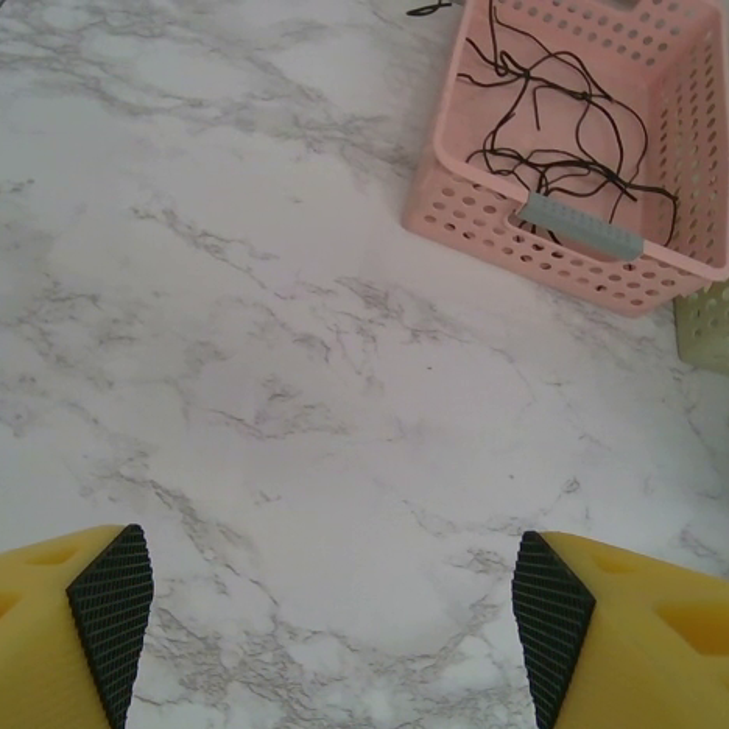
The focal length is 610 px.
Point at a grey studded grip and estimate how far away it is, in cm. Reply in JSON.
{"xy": [559, 218], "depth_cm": 36.5}
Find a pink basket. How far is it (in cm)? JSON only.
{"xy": [658, 53], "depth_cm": 53.7}
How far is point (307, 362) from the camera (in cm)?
37.9
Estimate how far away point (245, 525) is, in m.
0.33
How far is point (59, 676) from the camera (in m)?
0.07
